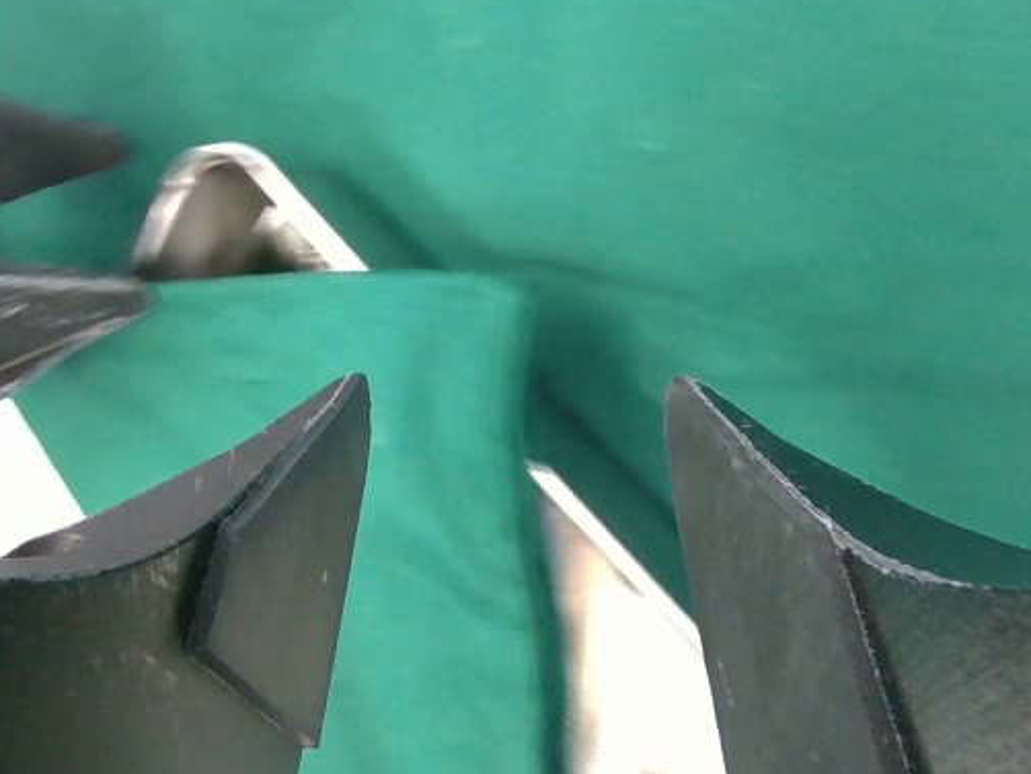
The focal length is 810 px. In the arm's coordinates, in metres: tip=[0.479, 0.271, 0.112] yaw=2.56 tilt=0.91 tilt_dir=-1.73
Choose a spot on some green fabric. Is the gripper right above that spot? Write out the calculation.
Green fabric: at (446, 598)
Where the gripper would land: (673, 340)
Gap right in the image ≈ -0.056 m
Gap up in the image ≈ -0.075 m
Image right, in the arm's axes = (cos(yaw), sin(yaw)) = (cos(2.56), sin(2.56)) = (-0.836, 0.549)
Image up, in the arm's axes = (-sin(yaw), cos(yaw)) = (-0.549, -0.836)
Move = gap right × image right + gap up × image up = -0.056 × (-0.836, 0.549) + (-0.075) × (-0.549, -0.836) = (0.088, 0.032) m
New position = tip + move = (0.479, 0.271) + (0.088, 0.032) = (0.567, 0.303) m
Length of the move = √(0.088² + 0.032²) = 0.094 m
Lined up (within 0.02 m)? 0.094 ≥ 0.02, so no
